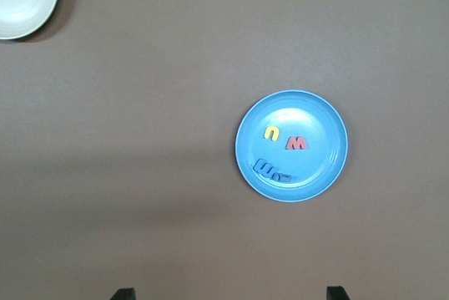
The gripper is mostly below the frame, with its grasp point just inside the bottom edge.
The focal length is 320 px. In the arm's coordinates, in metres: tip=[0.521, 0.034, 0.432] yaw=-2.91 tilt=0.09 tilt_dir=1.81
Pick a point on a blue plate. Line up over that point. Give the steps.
Blue plate: at (291, 141)
Going straight down, the gripper lands at: (244, 160)
Error right in the picture ≈ 0.084 m
Error up in the picture ≈ 0.031 m
Picture right, in the arm's axes = (cos(yaw), sin(yaw)) = (cos(-2.91), sin(-2.91)) = (-0.973, -0.230)
Picture up, in the arm's axes = (-sin(yaw), cos(yaw)) = (0.230, -0.973)
Move = error right · picture right + error up · picture up = 0.084 · (-0.973, -0.230) + 0.031 · (0.230, -0.973) = (-0.075, -0.049) m
Goal = tip + move = (0.521, 0.034) + (-0.075, -0.049) = (0.446, -0.015) m
Distance to move = √((-0.075)² + (-0.049)²) = 0.090 m
Lined up before the move (within 0.02 m)? 0.090 ≥ 0.02, so no
